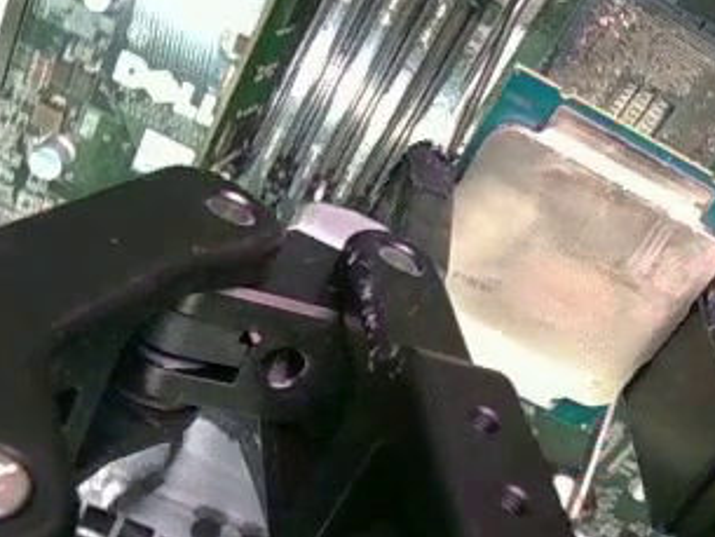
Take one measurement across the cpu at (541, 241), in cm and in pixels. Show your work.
Physical size ≈ 4.2 cm
Opposite edges: (452, 191), (679, 319)
Apparent size = √((679 − 452)² + (319 − 191)²) = 261 px
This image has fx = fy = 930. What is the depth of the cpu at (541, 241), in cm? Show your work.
Depth = focal length × physical size / apparent size = 930 × 4.2 / 261 = 15.0 cm
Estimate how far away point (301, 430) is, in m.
0.108
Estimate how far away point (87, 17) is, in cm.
21.4
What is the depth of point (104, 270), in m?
0.084
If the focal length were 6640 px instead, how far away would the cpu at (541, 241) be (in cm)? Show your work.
Depth = focal length × physical size / apparent size = 6640 × 4.2 / 261 = 106.9 cm
